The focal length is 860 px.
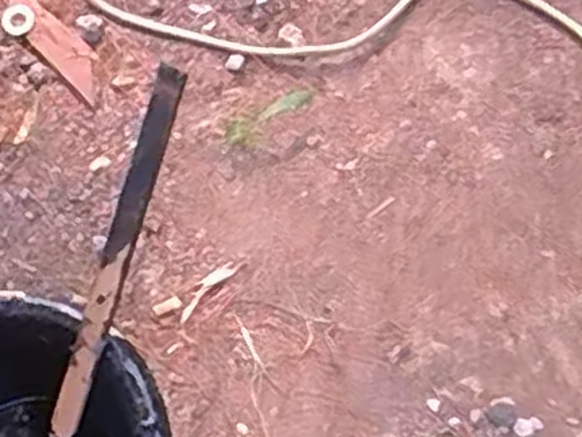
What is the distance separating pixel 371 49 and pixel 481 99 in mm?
124

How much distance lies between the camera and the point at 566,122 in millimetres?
862

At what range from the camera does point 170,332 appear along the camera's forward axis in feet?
2.56

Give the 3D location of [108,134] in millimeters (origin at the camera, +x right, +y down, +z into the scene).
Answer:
(-180, -83, 841)

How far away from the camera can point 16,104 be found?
84.3 centimetres

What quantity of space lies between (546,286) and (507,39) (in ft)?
0.86

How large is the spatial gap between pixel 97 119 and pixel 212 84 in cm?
11.9

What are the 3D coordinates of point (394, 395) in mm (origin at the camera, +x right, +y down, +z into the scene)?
(90, 156, 760)

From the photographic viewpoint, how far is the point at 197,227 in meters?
0.81

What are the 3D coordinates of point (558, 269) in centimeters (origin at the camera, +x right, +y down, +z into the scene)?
(24.7, 4.7, 80.9)

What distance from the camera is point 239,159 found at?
2.746ft

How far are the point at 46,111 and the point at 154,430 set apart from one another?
1.278 feet

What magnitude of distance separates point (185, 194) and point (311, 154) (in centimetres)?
13.0

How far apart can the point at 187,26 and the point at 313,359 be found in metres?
0.37

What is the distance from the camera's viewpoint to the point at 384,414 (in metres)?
0.75

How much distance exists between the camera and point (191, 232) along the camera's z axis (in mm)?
811

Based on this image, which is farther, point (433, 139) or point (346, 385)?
point (433, 139)

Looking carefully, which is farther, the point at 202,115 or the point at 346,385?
the point at 202,115

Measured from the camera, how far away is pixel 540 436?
2.484ft

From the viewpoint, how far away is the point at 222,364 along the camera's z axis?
771mm
